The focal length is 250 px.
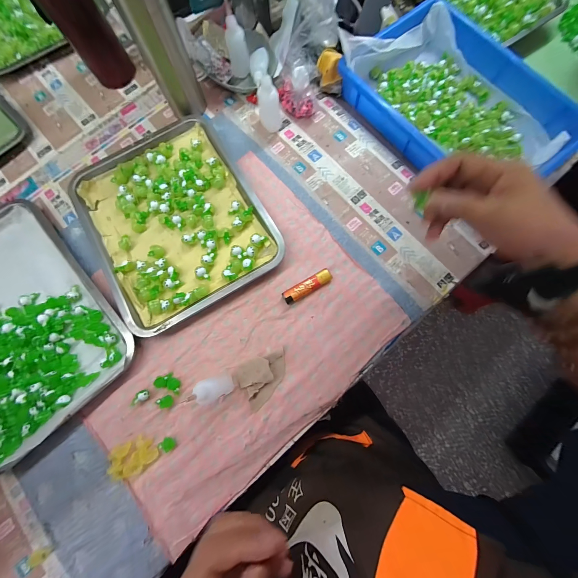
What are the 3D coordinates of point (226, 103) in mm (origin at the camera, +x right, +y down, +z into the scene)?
(-115, -342, 467)

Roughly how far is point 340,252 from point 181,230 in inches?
10.22

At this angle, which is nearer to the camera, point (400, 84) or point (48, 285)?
point (48, 285)

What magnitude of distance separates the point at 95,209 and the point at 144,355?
260 millimetres

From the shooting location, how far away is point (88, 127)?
1.529 ft

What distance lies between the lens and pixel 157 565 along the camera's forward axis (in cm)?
33.0

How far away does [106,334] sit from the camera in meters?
0.381

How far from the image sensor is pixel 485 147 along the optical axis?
1.447ft

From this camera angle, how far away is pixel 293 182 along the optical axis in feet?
1.403

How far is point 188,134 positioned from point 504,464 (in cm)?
145.6

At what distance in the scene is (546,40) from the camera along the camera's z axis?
1.610 ft

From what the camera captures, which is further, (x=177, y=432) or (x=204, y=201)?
(x=204, y=201)

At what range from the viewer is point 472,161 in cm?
24.0

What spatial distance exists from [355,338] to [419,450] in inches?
36.74

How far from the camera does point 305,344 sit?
0.374m

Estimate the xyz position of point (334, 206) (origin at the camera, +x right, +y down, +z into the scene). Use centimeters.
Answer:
(7.6, -13.6, 42.0)

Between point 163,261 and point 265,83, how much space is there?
0.313 meters

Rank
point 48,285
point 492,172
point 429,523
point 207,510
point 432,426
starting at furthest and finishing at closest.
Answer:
point 432,426, point 48,285, point 207,510, point 492,172, point 429,523

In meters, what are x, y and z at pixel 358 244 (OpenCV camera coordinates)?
(0.111, -0.072, 0.409)

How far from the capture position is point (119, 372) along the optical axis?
36.1 cm

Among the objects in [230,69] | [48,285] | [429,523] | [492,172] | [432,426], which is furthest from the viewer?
[432,426]

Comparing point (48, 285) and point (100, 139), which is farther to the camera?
point (100, 139)

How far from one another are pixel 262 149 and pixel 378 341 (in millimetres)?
374
